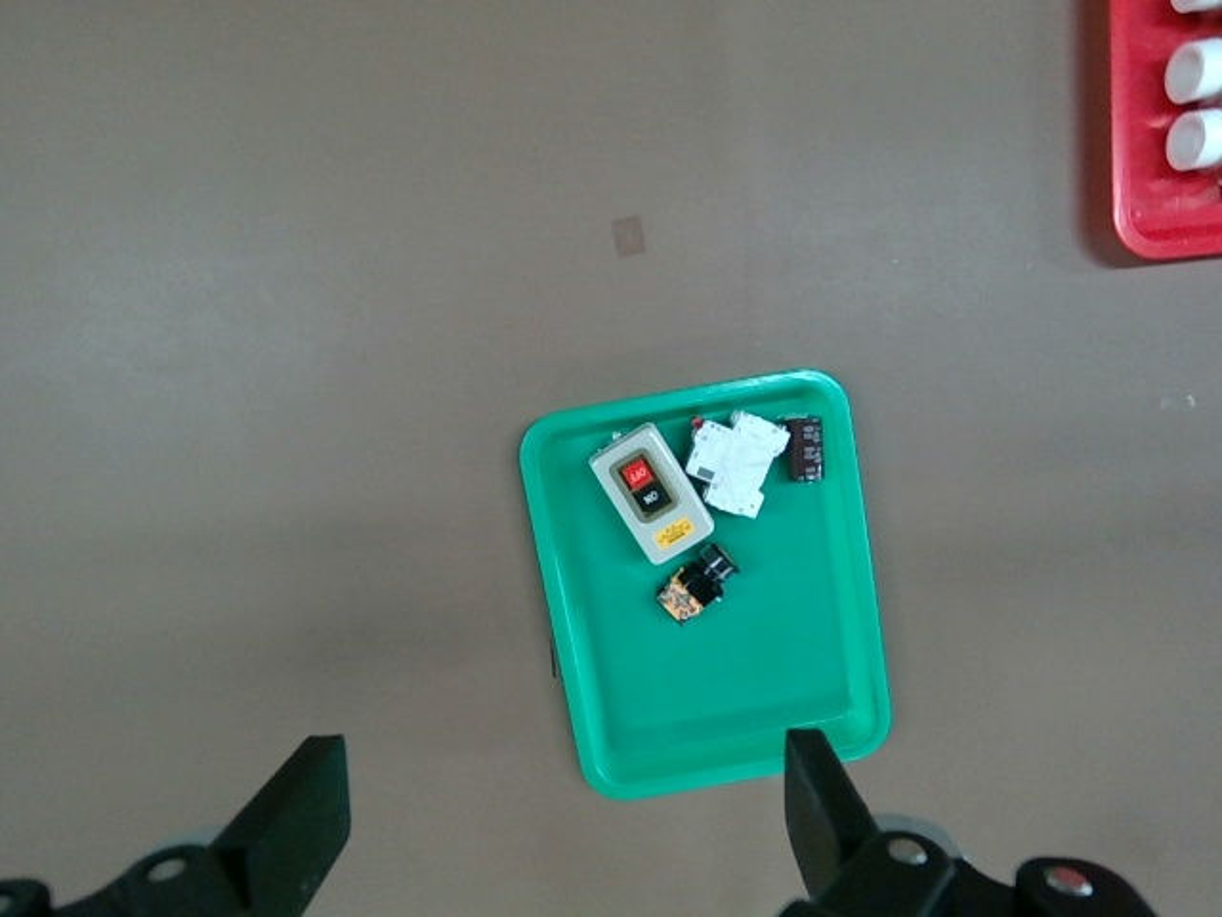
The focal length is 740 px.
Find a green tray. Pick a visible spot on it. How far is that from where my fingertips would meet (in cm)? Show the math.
Where the fingertips would meet: at (570, 746), depth: about 16.4 cm
Green tray: at (676, 707), depth: about 64.0 cm
Ahead = object depth - fingertip depth = 64.0 - 16.4 = 47.6 cm
Right of the fingertips: about 6.2 cm
Down from the fingertips: about 14.6 cm
Distance = sqrt(ahead^2 + right^2 + down^2) = sqrt(47.6^2 + 6.2^2 + 14.6^2) = 50.2 cm
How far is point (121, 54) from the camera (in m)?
0.561
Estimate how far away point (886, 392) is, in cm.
60.6
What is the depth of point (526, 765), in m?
0.647
